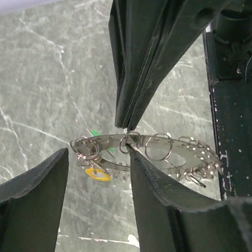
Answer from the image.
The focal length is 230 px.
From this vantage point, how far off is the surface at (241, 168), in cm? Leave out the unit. 34.8
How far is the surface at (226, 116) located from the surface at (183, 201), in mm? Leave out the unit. 350
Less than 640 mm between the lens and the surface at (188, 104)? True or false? true
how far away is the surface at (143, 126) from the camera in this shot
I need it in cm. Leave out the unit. 41.2
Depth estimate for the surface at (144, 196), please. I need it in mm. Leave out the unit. 95
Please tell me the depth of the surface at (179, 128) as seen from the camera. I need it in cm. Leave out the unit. 39.5
